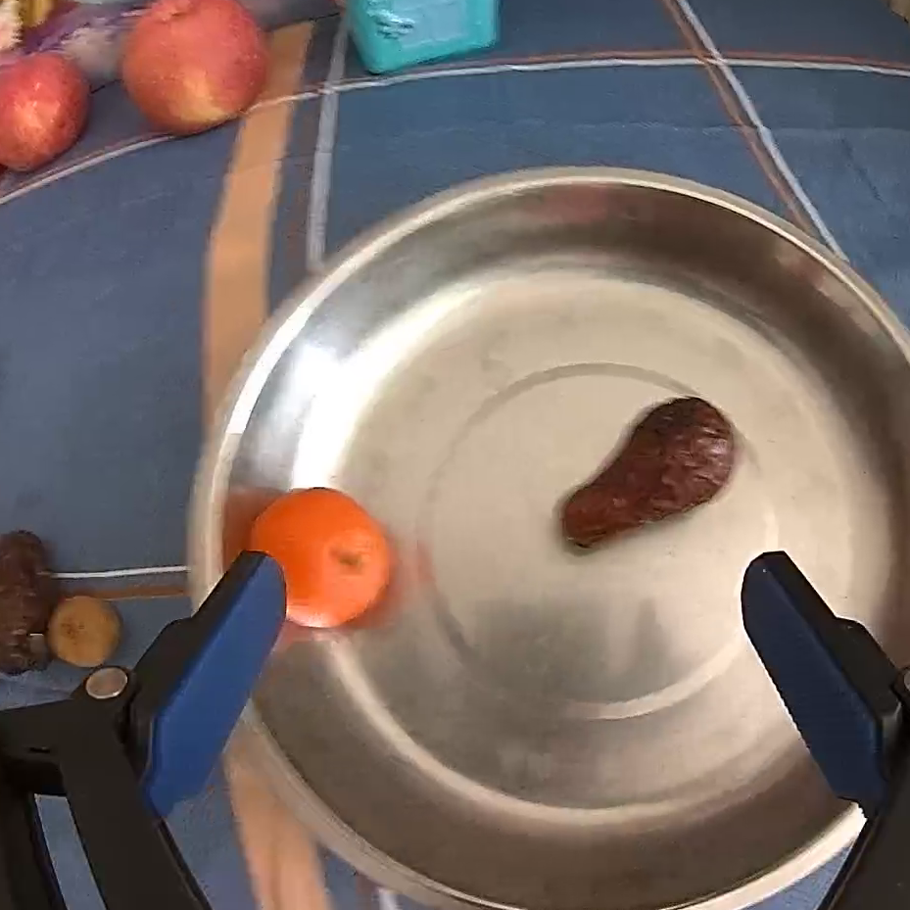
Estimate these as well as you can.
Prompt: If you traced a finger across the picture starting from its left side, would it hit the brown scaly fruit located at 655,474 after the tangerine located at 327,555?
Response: yes

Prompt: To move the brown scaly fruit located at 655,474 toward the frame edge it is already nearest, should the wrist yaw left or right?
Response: left

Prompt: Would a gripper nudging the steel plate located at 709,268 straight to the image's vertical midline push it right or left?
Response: left

